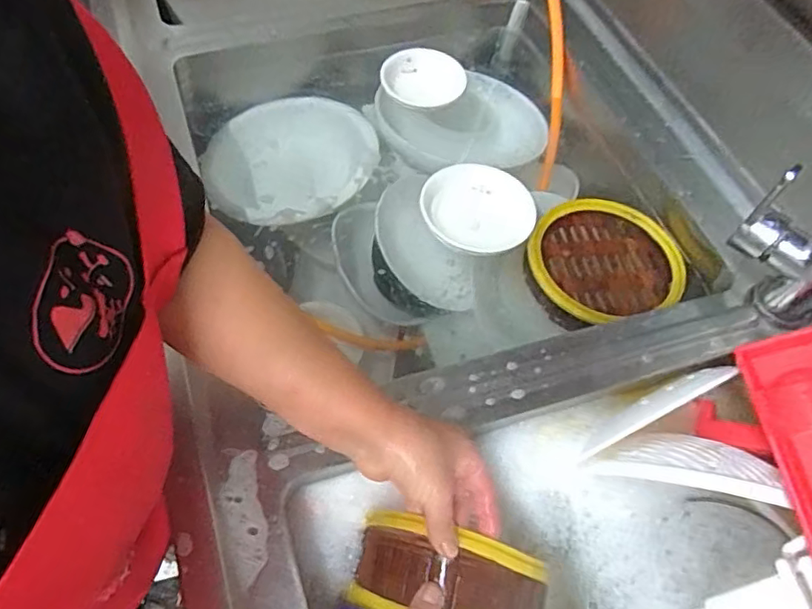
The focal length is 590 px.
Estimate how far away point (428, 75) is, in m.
0.78
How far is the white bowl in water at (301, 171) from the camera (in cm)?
75.2
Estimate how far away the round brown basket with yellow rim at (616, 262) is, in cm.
65.5
